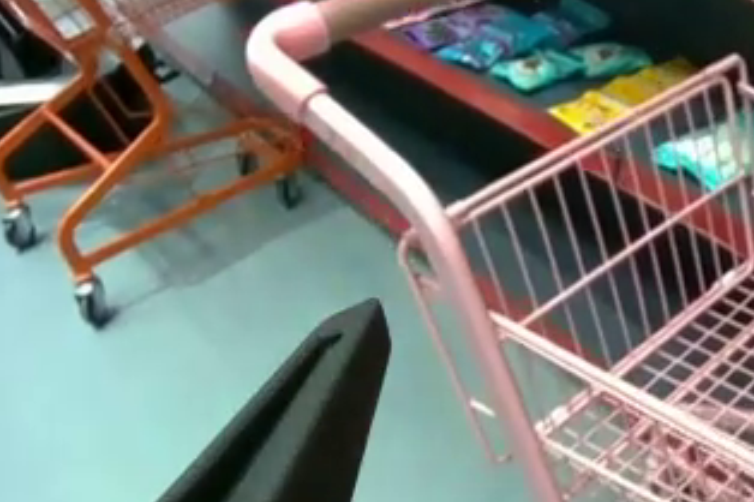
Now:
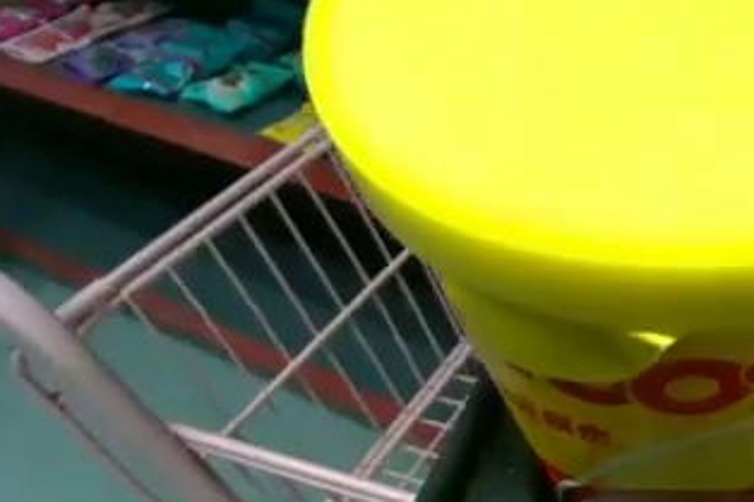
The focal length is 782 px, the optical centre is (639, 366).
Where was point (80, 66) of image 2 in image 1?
[418, 35]
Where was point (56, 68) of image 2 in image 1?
[400, 34]
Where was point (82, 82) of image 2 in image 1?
[418, 49]
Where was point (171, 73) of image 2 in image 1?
[485, 50]
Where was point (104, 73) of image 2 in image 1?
[434, 43]
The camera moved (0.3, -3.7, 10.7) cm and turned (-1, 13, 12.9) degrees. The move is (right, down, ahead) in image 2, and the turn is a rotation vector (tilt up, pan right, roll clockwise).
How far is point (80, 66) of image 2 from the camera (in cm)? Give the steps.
In image 1: (418, 35)
Lens distortion: too large to triangulate
Depth ≈ 115.0 cm
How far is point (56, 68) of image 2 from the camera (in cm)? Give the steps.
In image 1: (400, 34)
Lens distortion: too large to triangulate
Depth ≈ 115.1 cm
